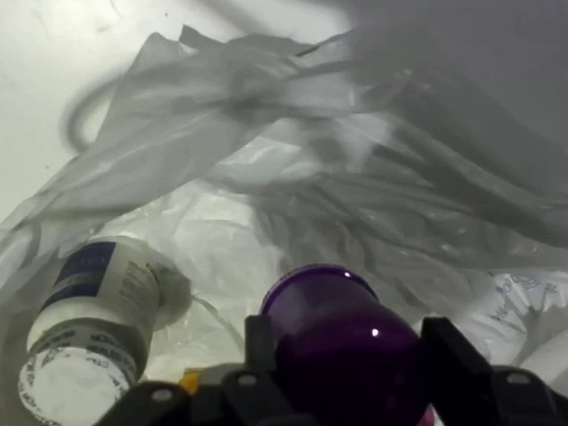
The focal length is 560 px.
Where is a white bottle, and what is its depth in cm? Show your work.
Pixel: (90, 332)
Edges: (46, 300), (145, 368)
Apparent size = √((145 − 46)² + (368 − 300)²) = 120 px
Physical size ≈ 4.6 cm
Distance = focal length × physical size / apparent size = 560 × 4.6 / 120 = 21.5 cm
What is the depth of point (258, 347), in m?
0.144
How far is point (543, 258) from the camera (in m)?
0.243
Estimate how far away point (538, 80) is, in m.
0.235
